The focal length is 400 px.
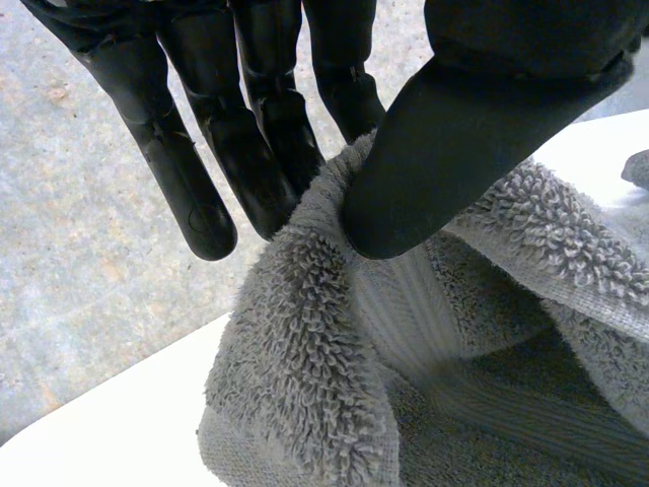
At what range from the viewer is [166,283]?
64.6 centimetres

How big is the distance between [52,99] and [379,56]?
21.56 inches

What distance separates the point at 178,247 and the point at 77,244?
14.4 cm

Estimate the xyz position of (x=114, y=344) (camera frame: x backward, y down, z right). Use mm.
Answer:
(-625, 154, -334)

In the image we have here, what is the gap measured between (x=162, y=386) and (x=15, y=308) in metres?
0.267

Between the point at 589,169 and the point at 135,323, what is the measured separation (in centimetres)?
71.3

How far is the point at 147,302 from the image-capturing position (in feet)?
2.091

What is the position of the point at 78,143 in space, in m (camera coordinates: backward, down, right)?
(-0.582, -0.153, -0.364)

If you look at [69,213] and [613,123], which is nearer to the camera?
[69,213]

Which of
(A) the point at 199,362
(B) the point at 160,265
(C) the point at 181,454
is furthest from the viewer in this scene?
(B) the point at 160,265

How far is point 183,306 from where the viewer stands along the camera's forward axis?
65.8 cm

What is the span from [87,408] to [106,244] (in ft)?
0.776

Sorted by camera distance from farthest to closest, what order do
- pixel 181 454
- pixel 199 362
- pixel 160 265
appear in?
1. pixel 160 265
2. pixel 199 362
3. pixel 181 454

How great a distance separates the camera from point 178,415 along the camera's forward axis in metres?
0.411

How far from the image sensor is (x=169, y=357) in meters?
0.594

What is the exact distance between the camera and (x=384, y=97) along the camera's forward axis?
760 millimetres

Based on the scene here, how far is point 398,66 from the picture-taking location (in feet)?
2.509

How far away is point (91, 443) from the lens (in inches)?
17.26

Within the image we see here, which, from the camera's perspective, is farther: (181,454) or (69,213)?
(69,213)

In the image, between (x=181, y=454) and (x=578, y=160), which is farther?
(x=578, y=160)

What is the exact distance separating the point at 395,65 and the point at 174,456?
72.7 cm

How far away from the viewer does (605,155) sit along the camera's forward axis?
0.577 m

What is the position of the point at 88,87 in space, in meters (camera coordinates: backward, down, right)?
(-0.580, -0.234, -0.348)
